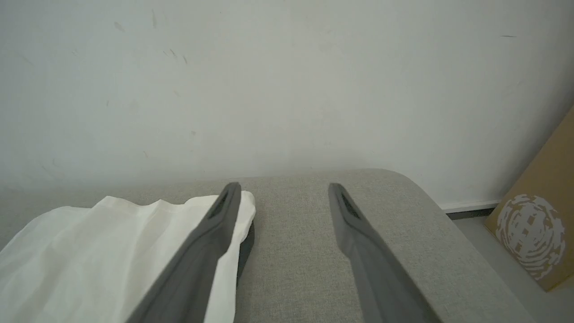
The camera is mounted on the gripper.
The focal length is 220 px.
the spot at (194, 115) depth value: 18 inches
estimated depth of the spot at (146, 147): 20 inches
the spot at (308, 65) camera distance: 17 inches
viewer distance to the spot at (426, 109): 20 inches
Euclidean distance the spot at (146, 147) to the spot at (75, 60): 8 inches
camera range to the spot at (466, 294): 10 inches
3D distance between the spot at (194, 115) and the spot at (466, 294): 21 inches
